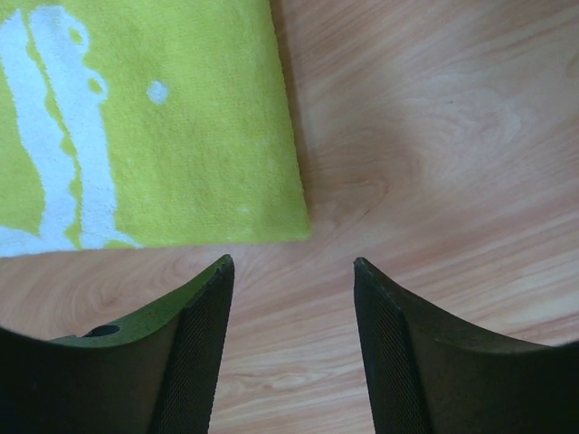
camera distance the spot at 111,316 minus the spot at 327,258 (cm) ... 5.5
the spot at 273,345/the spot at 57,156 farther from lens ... spot at 273,345
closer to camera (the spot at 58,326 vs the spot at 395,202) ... spot at 395,202
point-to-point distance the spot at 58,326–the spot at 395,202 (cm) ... 25.2
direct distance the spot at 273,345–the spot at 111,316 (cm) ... 11.4
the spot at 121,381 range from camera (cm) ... 5.5
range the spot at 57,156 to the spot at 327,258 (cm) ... 14.8
